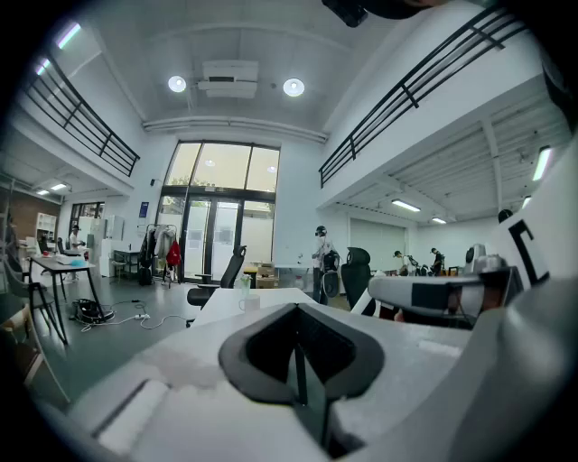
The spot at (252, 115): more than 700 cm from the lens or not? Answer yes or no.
No
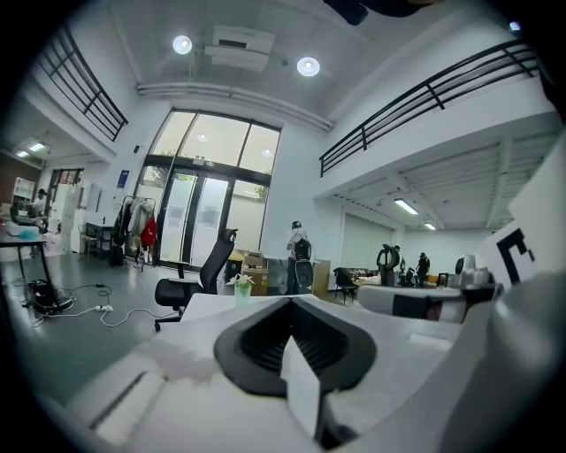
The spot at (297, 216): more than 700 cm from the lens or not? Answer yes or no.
No
